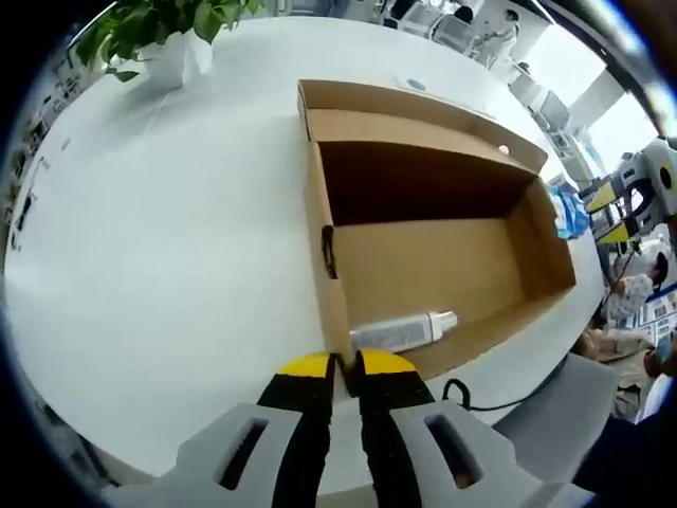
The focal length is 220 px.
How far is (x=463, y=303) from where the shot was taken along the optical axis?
21.3cm

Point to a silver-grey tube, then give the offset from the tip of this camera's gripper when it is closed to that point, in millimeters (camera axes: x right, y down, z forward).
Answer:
(402, 331), offset (46, 12, 40)

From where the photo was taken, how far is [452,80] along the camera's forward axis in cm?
42.3

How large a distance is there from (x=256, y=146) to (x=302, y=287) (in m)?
0.173

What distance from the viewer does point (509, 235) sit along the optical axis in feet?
0.864

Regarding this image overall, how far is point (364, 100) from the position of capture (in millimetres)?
241

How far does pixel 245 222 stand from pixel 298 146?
0.111m

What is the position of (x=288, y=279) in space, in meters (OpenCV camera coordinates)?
(-0.051, 0.024, 0.190)

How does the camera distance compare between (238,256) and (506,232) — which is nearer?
(238,256)

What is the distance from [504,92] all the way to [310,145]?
0.987 m

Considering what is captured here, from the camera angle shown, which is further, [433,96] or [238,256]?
[433,96]

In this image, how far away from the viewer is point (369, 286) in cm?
19.7

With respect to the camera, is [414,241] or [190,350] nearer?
[190,350]

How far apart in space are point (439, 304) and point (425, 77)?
50.6 centimetres

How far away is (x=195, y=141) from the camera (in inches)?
8.42

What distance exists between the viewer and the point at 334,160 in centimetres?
14.8

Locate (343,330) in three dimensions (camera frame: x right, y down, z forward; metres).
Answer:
(-0.002, 0.036, 0.099)

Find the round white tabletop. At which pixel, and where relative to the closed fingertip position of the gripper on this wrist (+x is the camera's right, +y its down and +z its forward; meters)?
(159, 266), offset (-0.184, -0.037, 0.040)

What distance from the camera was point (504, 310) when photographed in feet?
0.706
